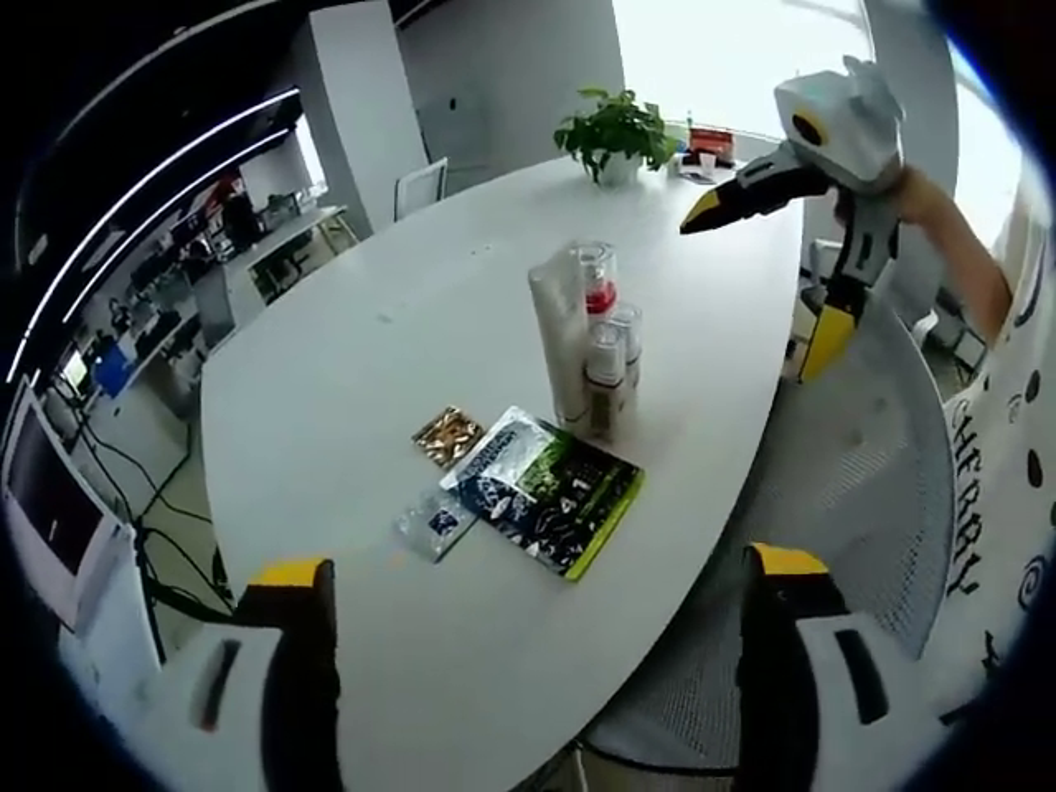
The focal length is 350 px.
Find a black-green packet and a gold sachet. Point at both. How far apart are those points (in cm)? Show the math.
Black-green packet: pixel (553, 487), depth ≈ 30.4 cm
Gold sachet: pixel (447, 436), depth ≈ 36.6 cm
Offset in the image plane ≈ 11.7 cm
Depth offset = 36.6 - 30.4 = 6.2 cm
Total distance = √(offset in the image plane² + depth offset²) = √(11.7² + 6.2²) = 13.2 cm
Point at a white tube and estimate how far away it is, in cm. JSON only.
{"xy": [558, 339], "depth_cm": 24.4}
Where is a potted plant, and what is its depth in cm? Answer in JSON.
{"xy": [614, 132], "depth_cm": 78.5}
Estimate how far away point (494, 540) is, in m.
0.280
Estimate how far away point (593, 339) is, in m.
0.255
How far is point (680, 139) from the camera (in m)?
1.162
